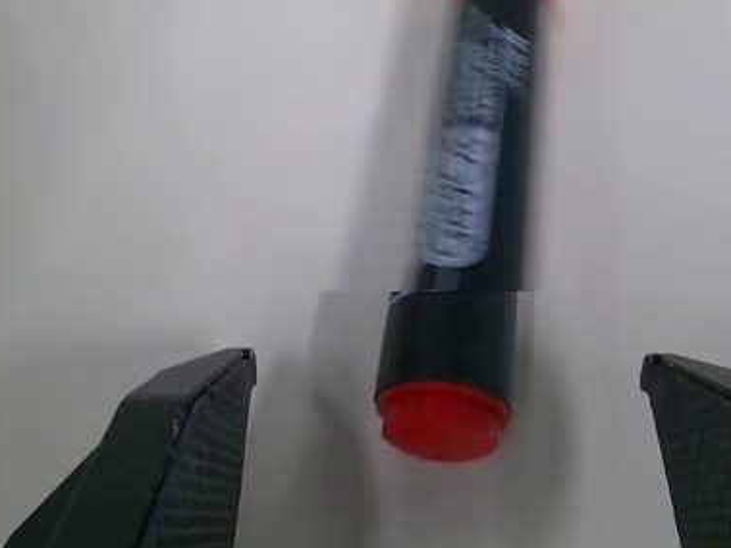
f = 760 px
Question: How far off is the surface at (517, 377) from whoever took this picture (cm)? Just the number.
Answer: 12.5

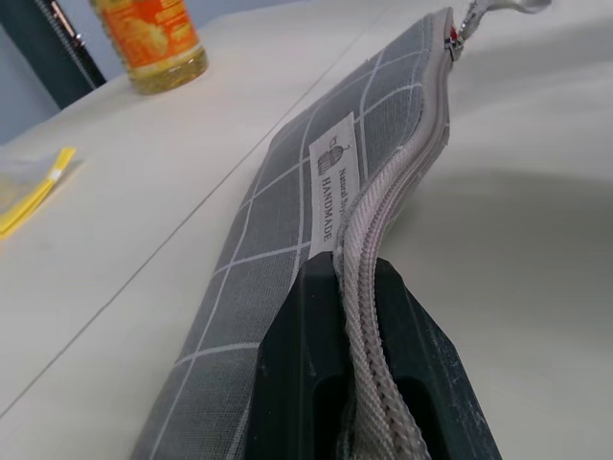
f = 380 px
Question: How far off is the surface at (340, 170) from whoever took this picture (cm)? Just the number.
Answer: 14.4

